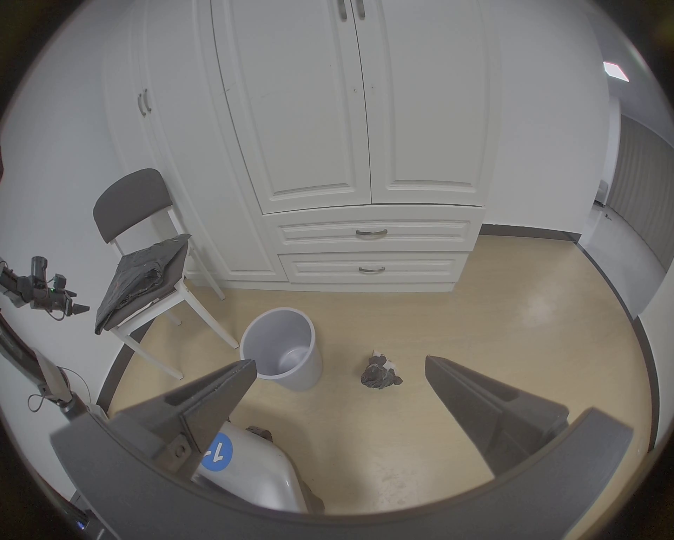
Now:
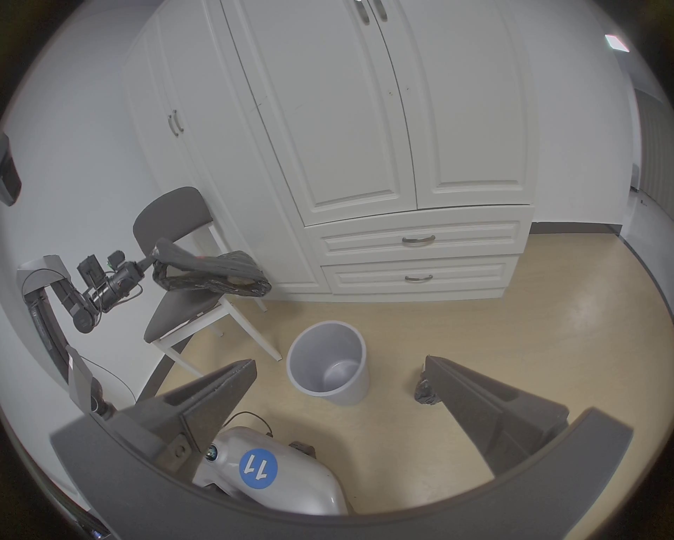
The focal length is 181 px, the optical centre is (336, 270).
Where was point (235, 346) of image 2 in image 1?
[193, 334]
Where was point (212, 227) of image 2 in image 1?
[171, 211]
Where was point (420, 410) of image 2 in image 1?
[370, 394]
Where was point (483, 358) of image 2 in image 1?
[430, 347]
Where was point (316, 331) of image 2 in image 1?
[269, 318]
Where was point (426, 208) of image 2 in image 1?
[380, 203]
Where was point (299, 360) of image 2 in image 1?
[252, 346]
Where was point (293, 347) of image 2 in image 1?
[247, 332]
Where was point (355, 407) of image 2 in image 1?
[309, 391]
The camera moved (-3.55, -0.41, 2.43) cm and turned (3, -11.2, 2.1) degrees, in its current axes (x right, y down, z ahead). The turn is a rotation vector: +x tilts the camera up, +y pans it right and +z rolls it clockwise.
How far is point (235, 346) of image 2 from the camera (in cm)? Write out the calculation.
Same point in image 1: (193, 334)
Lens distortion: too large to triangulate
Depth: about 88.1 cm
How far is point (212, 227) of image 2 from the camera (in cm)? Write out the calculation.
Same point in image 1: (171, 211)
Lens distortion: too large to triangulate
Depth: about 71.6 cm
